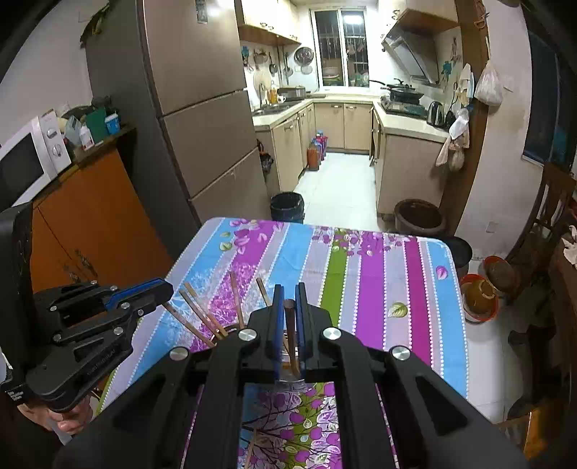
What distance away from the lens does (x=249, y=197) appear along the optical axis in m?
1.221

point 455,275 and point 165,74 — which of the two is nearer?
point 455,275

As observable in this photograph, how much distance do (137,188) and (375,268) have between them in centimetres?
109.4

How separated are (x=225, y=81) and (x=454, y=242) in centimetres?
167.4

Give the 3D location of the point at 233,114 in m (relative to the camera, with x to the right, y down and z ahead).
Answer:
(-0.272, -0.592, 0.919)

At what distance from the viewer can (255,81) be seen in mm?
2058

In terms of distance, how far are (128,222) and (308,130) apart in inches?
88.32

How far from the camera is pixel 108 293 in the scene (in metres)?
0.130

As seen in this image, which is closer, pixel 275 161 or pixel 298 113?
pixel 275 161

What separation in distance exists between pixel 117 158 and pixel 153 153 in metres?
0.170

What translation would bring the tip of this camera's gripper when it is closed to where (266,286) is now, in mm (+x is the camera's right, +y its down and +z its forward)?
(-56, 76, 383)

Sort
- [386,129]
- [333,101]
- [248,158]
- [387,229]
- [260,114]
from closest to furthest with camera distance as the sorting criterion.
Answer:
[248,158]
[386,129]
[387,229]
[260,114]
[333,101]

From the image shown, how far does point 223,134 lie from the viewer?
0.895m

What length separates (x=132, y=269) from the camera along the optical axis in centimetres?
81.4

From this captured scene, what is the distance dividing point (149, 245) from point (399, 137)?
1591 millimetres

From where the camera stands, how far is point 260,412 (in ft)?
0.988

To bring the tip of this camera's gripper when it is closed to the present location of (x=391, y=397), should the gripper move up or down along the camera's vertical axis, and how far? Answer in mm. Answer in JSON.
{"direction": "down", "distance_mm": 18}

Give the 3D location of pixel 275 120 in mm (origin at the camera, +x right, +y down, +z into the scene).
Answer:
(-118, -940, 1584)

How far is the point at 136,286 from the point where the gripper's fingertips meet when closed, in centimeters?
13.0

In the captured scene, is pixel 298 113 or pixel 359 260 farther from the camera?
pixel 298 113

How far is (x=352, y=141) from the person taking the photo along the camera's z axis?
2.746 metres

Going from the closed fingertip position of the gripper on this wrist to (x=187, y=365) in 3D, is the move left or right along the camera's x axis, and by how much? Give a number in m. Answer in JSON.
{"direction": "left", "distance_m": 0.036}

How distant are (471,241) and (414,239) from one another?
1.194m

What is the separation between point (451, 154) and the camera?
3.364ft

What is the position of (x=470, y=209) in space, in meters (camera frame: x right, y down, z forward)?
(1.180, -0.191, 1.078)

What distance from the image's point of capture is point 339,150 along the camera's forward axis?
2905mm

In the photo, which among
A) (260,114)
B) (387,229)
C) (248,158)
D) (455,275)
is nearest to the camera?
(455,275)
